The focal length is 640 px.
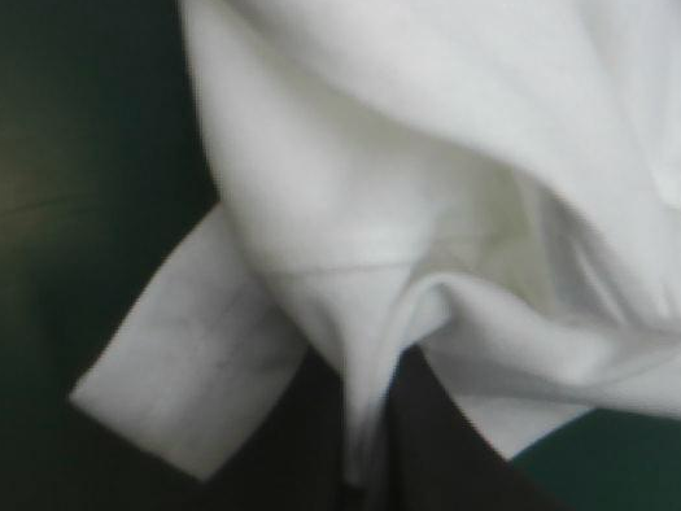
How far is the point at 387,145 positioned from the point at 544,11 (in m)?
0.04

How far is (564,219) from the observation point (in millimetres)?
119

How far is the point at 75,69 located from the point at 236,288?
0.05m

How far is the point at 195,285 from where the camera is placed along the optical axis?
11.9 centimetres

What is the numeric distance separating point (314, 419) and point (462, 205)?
0.05 metres

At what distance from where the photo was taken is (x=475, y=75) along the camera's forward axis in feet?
0.37

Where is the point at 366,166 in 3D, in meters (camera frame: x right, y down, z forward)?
(0.005, -0.016, 0.114)

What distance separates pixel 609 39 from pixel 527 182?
0.03 m

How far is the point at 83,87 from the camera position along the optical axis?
0.11m

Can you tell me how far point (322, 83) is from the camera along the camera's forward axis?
109mm

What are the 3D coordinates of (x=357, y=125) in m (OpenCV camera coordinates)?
(0.003, -0.023, 0.112)

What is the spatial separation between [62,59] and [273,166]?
0.04 meters

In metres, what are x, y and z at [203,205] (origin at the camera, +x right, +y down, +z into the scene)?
(-0.025, -0.009, 0.119)

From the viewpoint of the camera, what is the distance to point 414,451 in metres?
0.08

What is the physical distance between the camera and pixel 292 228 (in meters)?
0.11

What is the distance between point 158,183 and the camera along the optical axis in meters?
0.12

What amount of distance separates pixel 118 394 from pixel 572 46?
0.10m

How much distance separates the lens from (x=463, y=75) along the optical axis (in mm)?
111
